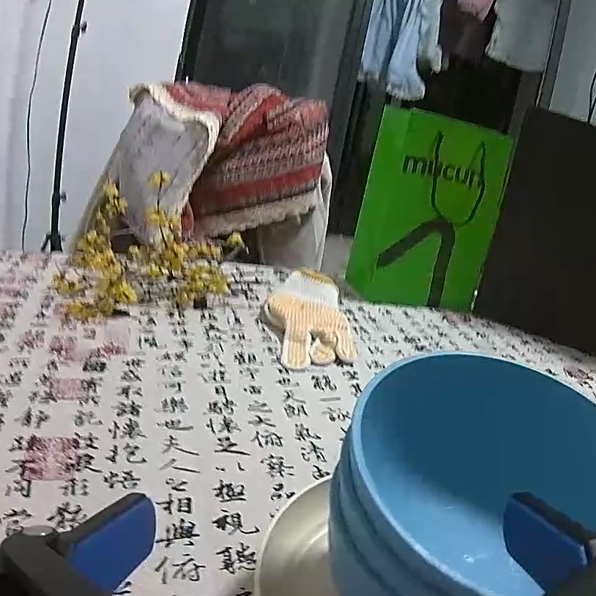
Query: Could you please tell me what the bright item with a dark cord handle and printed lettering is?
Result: It is a green shopping bag.
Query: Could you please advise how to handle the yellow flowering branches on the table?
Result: Please hold them gently by the stems so that the small yellow blossoms are not crushed or knocked off.
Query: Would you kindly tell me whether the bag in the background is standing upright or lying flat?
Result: The bag is standing upright.
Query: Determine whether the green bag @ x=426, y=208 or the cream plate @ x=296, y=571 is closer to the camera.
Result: The cream plate is in front.
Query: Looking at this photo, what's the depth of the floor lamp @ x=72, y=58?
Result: Estimated at 1444 mm.
